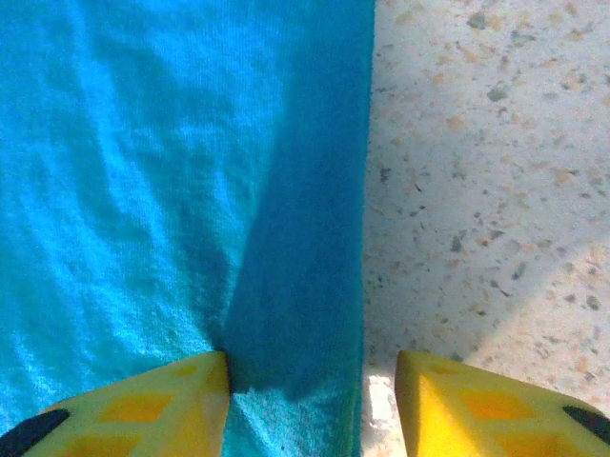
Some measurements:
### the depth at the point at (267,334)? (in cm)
approx. 8.9 centimetres

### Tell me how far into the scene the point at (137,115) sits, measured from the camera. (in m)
approx. 0.093 metres

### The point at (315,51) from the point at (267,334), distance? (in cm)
approx. 6.5 centimetres

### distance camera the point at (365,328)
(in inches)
approx. 4.0 inches

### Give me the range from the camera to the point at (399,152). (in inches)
approx. 3.7 inches

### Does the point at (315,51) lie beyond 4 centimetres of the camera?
yes

